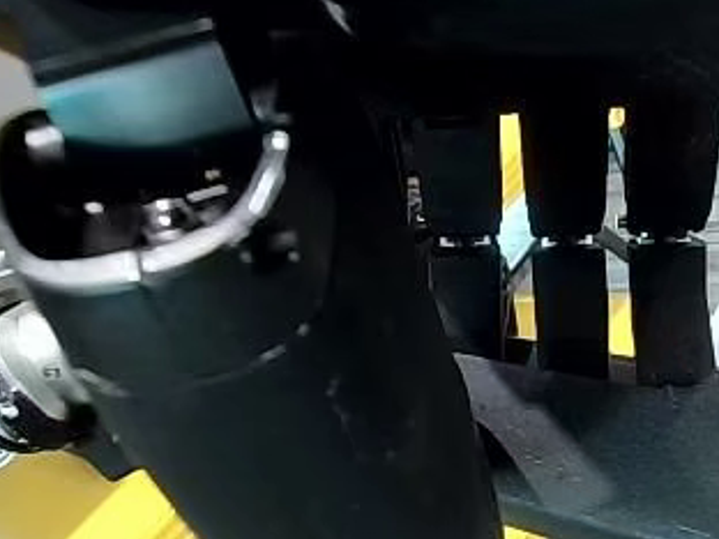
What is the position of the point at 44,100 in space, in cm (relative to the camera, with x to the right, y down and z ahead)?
(-2.3, -1.2, 5.9)

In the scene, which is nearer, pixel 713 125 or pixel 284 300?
pixel 284 300

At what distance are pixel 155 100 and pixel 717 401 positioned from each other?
77 mm

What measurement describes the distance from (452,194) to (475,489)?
0.069 metres

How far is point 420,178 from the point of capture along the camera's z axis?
0.412ft

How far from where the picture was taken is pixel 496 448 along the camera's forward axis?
0.093 meters

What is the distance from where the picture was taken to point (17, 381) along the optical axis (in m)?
0.281

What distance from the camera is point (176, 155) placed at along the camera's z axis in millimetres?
59

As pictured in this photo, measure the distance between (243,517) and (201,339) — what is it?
20 mm

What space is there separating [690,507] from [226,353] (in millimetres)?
61

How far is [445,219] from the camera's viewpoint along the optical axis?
0.433 feet

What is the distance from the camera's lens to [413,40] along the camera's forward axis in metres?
0.061

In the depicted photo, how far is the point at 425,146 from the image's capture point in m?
0.120

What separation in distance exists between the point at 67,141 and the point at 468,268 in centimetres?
8.5

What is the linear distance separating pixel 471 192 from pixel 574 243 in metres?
0.022

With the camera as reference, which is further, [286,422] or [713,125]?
[713,125]

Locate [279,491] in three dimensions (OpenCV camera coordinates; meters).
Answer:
(-0.007, 0.020, 0.062)

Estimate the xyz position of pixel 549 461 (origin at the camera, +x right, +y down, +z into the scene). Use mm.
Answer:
(26, 26, 89)

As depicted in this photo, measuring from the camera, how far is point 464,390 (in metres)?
0.070

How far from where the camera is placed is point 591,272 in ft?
0.414
